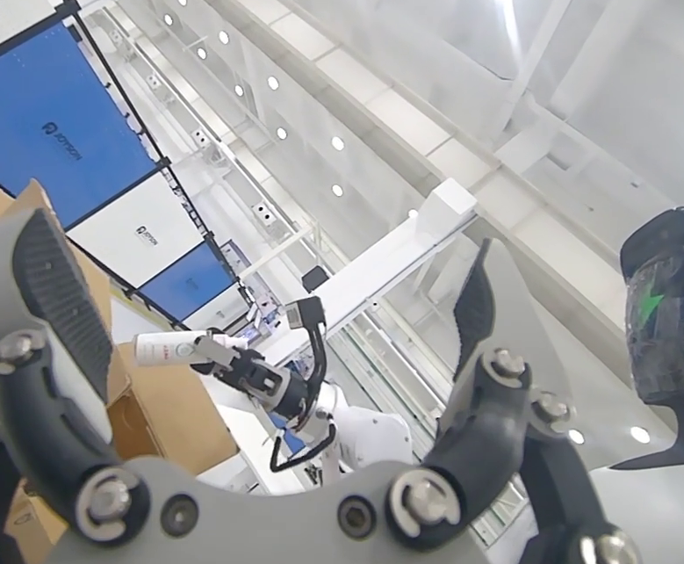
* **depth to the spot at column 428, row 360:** 26 feet
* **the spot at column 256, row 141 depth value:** 26 feet
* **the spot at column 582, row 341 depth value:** 22 feet
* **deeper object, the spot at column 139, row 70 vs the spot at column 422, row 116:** the spot at column 139, row 70
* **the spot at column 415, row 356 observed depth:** 26 feet
